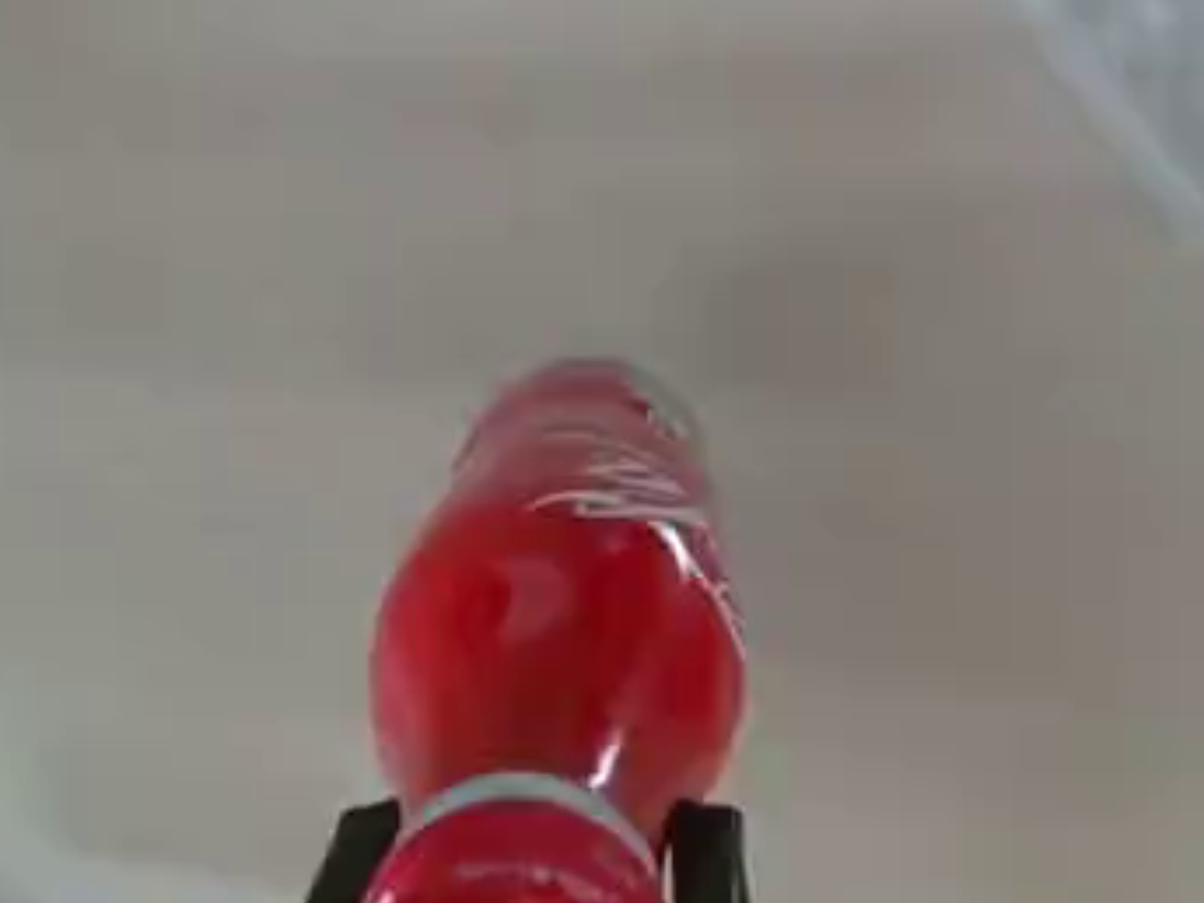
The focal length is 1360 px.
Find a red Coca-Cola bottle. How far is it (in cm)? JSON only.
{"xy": [561, 645], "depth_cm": 16.1}
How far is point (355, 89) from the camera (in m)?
0.560
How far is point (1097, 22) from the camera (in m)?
0.464
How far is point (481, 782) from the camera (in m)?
0.127
